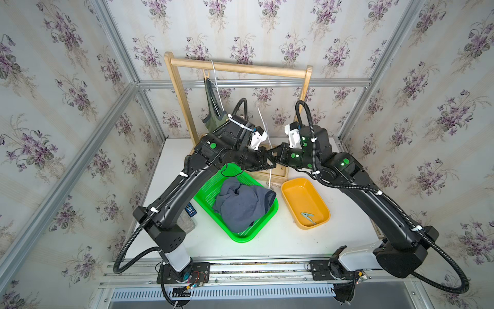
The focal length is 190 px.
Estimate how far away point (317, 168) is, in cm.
48.5
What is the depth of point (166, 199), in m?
0.416
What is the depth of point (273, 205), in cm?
85.8
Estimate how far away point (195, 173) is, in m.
0.437
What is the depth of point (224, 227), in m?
0.774
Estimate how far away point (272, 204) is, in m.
0.857
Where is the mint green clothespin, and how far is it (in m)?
(306, 215), 0.885 m
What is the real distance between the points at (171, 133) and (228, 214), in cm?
71.1
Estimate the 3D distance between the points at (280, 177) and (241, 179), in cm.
20.5
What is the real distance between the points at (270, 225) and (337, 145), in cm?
70.4
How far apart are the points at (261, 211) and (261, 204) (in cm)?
2.7
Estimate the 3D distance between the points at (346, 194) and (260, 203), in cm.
42.3
